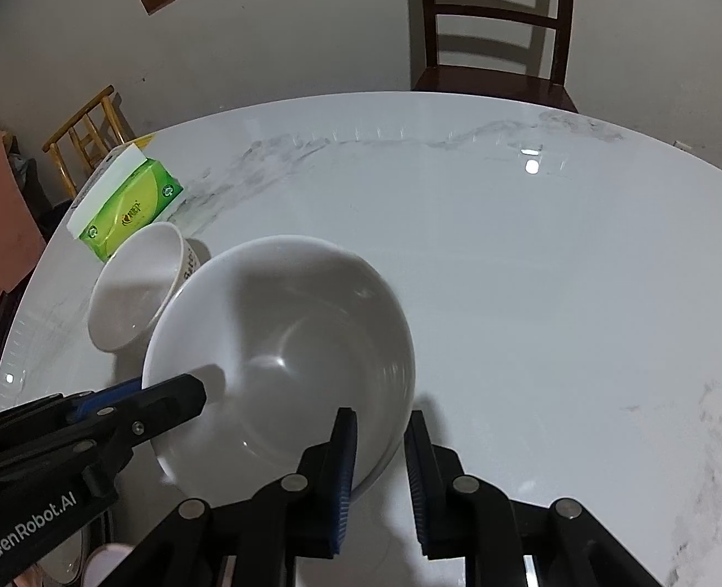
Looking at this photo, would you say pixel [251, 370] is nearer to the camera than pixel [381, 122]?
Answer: Yep.
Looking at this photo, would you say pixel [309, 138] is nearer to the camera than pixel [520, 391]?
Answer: Nope.
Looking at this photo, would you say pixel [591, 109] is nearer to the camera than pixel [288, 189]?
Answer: Nope.
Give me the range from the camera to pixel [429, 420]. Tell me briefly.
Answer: Roughly 190 millimetres.
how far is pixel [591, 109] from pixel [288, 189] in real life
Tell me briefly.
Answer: Looks like 961 millimetres.
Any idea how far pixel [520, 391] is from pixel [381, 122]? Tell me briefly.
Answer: Looks like 310 millimetres.
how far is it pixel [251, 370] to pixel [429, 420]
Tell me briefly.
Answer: Roughly 108 millimetres.
